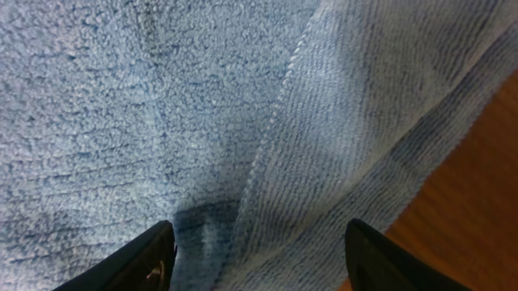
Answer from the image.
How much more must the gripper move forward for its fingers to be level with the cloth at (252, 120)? 22 mm
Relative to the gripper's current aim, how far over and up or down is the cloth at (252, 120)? left 1 mm; up 38 mm
